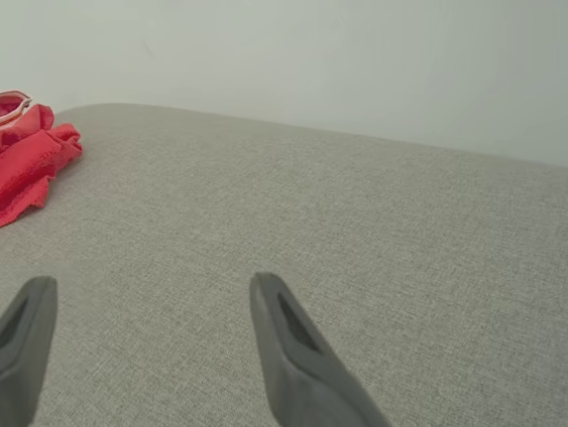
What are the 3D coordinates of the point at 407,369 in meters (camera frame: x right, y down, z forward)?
(0.049, 0.063, 0.203)

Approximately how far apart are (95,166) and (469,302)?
0.297 meters

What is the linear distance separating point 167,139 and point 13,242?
176 mm

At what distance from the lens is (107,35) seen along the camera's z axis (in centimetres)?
72.1

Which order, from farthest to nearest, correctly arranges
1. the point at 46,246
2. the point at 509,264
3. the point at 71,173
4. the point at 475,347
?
the point at 71,173 → the point at 46,246 → the point at 509,264 → the point at 475,347

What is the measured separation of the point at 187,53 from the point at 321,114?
20.6cm

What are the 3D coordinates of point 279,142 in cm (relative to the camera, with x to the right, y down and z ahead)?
(-0.6, -5.6, 40.6)

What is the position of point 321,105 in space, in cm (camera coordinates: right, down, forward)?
(4.0, -12.5, 61.0)

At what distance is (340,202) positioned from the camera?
12.35 inches

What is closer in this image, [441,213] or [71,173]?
[441,213]

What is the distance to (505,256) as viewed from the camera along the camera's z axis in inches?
10.35

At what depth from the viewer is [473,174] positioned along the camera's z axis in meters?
0.345

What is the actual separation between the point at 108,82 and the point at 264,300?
29.90 inches

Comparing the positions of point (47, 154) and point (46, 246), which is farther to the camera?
point (47, 154)

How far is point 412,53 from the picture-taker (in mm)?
537

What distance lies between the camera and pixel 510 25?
19.29 inches

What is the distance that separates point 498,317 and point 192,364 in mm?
133

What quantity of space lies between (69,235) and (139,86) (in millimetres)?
493

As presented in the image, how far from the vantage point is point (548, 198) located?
0.316 meters

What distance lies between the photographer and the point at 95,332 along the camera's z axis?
0.226 m

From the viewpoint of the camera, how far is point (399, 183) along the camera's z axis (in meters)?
0.333

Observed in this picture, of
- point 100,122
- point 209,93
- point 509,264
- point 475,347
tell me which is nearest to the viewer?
point 475,347

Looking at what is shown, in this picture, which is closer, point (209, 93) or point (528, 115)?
point (528, 115)
